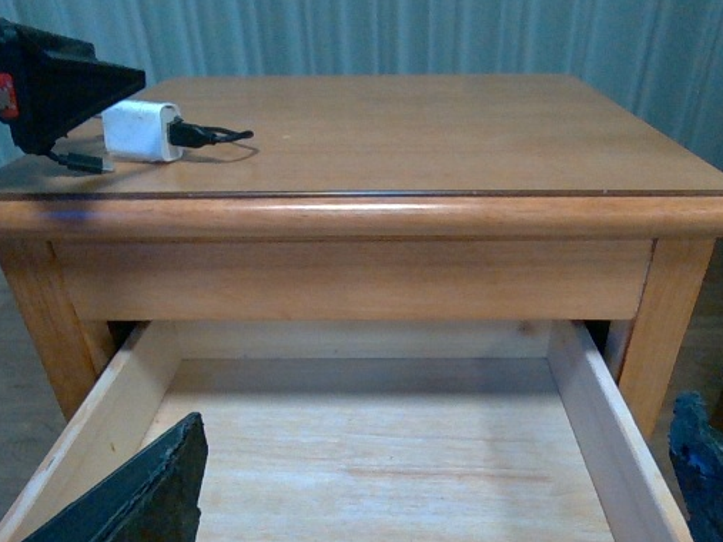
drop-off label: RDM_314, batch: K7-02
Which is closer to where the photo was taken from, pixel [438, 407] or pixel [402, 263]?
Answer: Pixel [402, 263].
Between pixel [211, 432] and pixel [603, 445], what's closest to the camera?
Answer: Pixel [603, 445].
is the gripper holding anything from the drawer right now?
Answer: no, nothing held
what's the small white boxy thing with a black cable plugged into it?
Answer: looks like a charger
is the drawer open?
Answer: yes, it's open
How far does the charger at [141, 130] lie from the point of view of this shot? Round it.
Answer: Around 39cm.
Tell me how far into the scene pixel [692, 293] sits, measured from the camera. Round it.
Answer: Around 36cm.
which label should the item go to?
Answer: RDM_314
